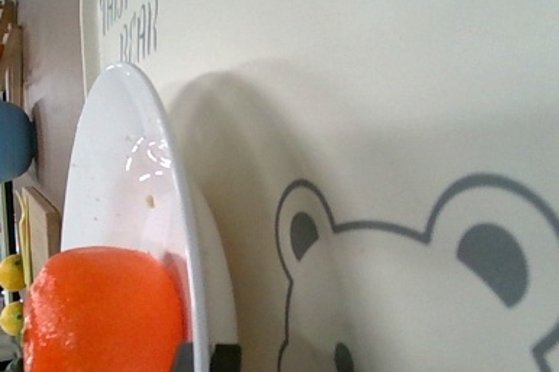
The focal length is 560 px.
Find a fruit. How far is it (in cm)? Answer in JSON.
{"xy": [10, 277], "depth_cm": 103.9}
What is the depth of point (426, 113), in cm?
12.3
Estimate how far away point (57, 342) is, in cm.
19.5
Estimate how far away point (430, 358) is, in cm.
12.6
